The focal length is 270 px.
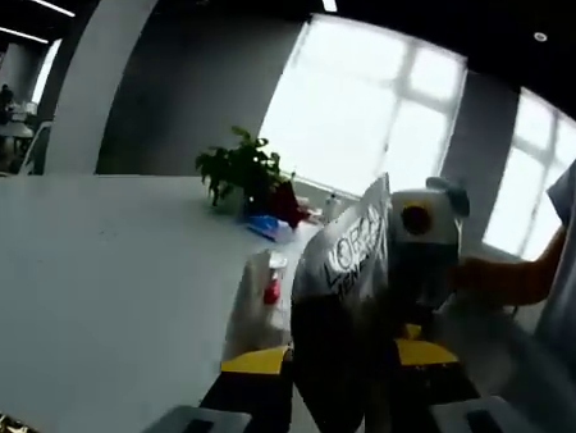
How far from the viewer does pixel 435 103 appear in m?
2.195

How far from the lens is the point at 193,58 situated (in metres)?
2.631

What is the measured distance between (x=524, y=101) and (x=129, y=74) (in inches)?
186.09

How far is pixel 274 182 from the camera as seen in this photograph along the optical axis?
1106mm

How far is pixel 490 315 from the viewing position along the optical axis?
259 mm

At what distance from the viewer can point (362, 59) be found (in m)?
2.318

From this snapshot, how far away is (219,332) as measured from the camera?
1.263 feet

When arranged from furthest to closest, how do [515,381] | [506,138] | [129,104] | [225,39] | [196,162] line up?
[129,104]
[225,39]
[506,138]
[196,162]
[515,381]

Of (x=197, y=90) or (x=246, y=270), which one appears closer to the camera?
(x=246, y=270)

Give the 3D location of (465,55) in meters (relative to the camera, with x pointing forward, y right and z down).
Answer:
(1.961, 1.730, -1.673)

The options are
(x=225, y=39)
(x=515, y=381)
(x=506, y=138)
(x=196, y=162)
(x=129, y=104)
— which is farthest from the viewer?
(x=129, y=104)

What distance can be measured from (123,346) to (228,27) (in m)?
3.261

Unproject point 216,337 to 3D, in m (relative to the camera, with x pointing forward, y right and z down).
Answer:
(0.372, -0.112, 0.180)

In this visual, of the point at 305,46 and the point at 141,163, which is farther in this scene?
the point at 141,163

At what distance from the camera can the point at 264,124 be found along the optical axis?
2605 millimetres

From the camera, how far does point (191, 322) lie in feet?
1.270

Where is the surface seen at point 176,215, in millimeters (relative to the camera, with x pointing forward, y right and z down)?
(858, -378, -2)

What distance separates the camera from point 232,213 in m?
1.110

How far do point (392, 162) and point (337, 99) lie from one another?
811 mm

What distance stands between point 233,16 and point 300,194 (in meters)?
2.262

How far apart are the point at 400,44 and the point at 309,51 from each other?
0.950 metres

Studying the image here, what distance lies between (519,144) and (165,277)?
3.045 metres

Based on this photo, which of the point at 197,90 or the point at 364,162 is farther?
the point at 197,90
